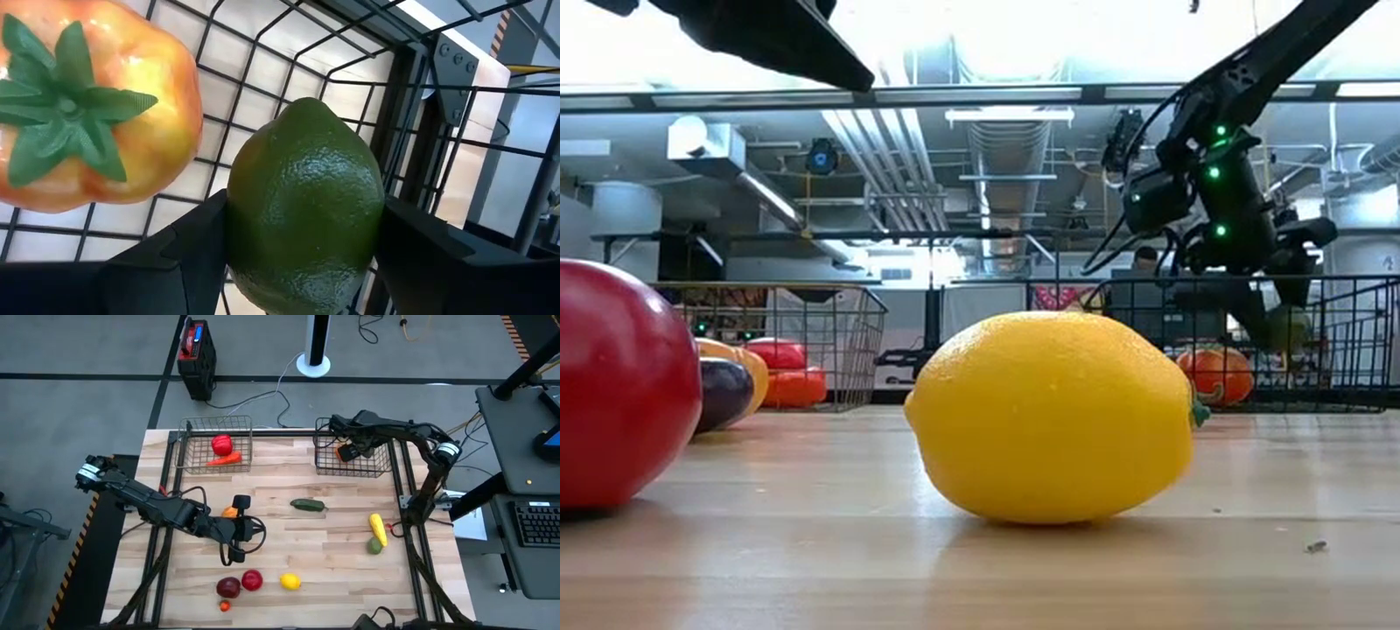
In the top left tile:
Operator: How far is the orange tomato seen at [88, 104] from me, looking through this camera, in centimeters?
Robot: The depth is 8.3 centimetres.
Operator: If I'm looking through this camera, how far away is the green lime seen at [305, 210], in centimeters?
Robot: 8.3 centimetres or so.
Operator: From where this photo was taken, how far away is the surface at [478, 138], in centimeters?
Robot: 29.7 centimetres or so.
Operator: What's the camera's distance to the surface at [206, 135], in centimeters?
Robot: About 16.6 centimetres.
